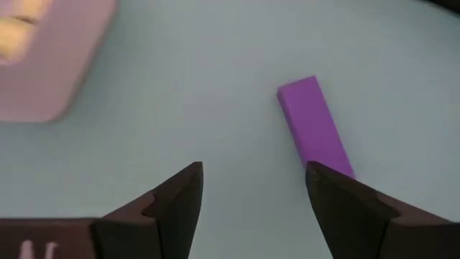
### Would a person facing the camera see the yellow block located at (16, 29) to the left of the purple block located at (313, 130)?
No.

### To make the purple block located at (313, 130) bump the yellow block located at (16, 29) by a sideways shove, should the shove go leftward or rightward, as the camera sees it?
Leftward.

